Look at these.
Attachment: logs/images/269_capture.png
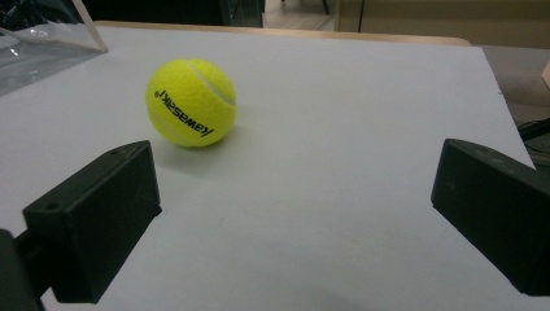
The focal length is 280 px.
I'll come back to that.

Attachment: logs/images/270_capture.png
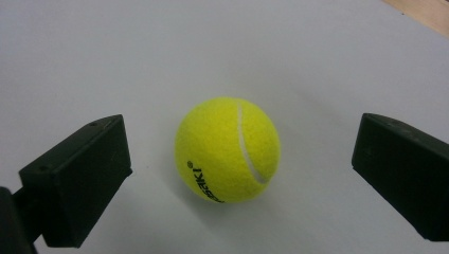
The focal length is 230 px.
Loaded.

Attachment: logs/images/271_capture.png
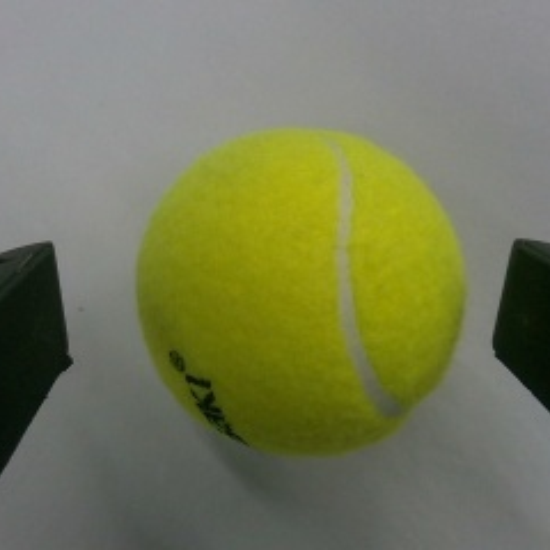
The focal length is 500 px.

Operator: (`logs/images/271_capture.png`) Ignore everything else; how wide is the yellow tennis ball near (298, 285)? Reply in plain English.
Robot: The yellow tennis ball near (298, 285) measures 2.3in across.
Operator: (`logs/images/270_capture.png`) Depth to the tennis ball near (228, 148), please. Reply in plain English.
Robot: The range from the camera to the tennis ball near (228, 148) is 4.7in.
